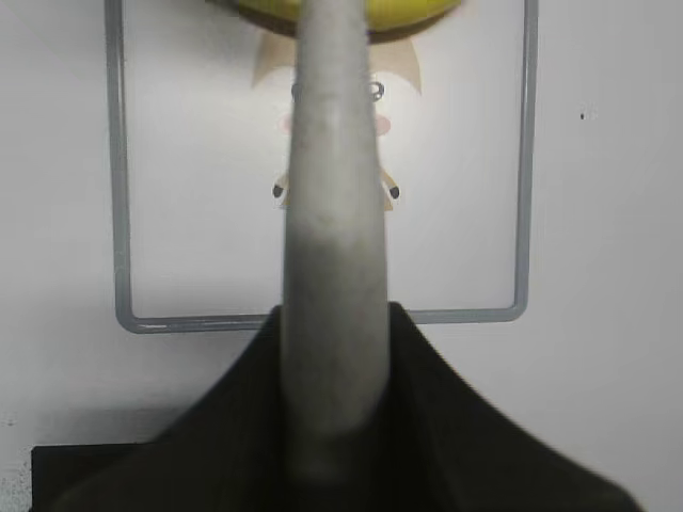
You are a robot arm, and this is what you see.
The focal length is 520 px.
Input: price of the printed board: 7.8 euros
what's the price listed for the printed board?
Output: 7.8 euros
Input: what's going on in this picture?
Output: a blurry grey shaft runs down the middle of the view, over a white board with a grey rim and a cartoon animal printed on it, with something yellow and curved at the top and dark shapes at the bottom.
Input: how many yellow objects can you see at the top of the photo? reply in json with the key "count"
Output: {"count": 1}
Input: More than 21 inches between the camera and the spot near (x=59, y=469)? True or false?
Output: false
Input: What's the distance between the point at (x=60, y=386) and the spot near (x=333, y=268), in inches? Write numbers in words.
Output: ten inches
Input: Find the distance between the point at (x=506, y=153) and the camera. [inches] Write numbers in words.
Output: eleven inches
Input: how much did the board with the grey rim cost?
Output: can't tell from the photo
